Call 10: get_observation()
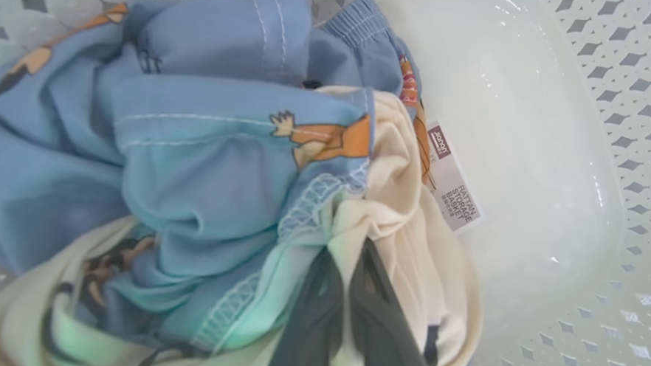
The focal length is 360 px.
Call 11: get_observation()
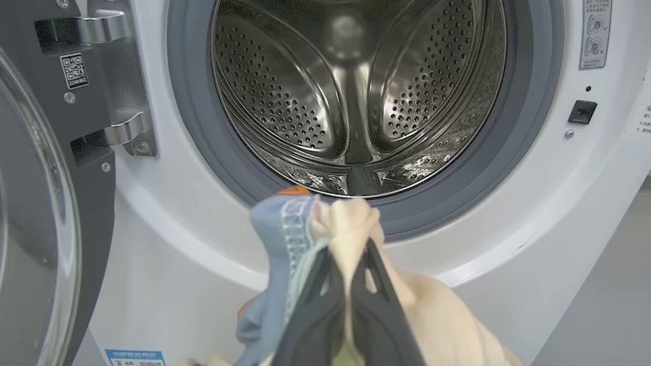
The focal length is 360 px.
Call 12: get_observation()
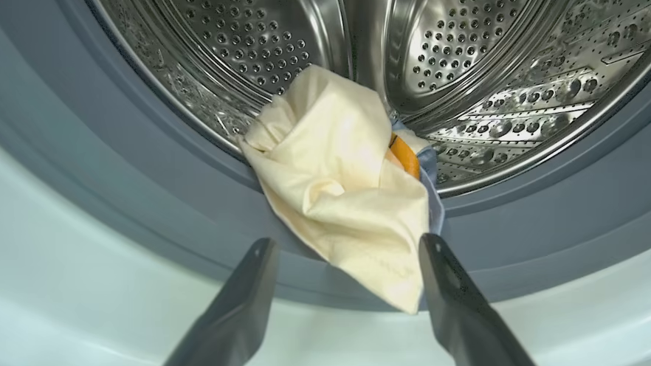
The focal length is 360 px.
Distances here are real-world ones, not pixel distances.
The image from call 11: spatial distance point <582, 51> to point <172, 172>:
351 millimetres
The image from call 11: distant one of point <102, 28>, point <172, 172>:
Point <172, 172>
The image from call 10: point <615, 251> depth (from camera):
167 millimetres
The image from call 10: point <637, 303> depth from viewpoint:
151 millimetres
